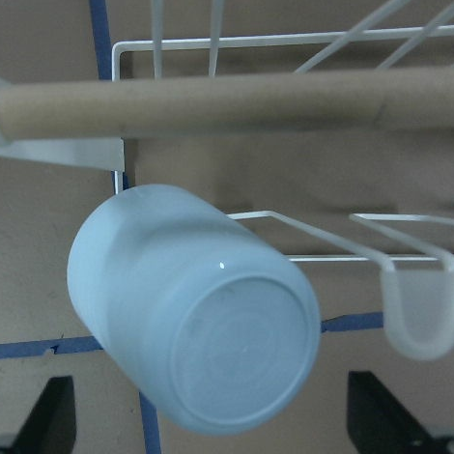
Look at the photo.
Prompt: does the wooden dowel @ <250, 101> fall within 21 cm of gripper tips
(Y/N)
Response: Y

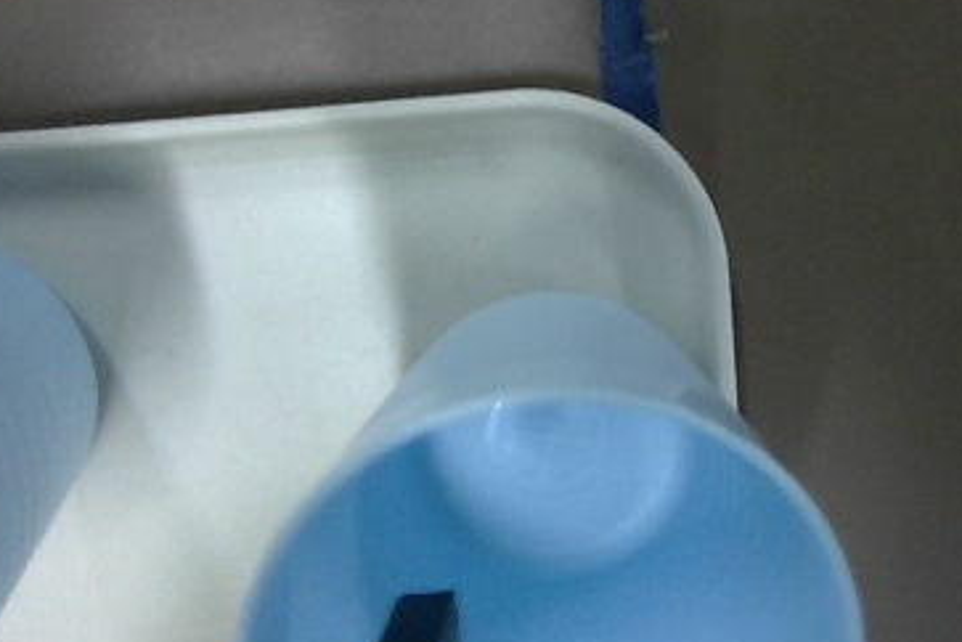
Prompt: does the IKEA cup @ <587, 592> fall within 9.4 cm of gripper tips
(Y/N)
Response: Y

